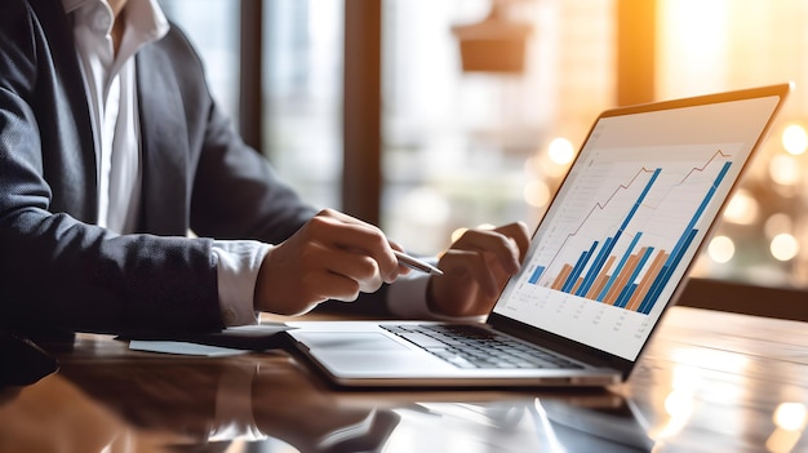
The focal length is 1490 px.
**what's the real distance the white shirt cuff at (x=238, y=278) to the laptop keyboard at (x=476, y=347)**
0.22 meters

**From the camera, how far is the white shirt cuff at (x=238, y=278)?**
1.29 meters

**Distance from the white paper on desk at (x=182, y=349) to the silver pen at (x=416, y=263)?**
0.21 meters

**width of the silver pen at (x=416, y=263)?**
0.01 meters

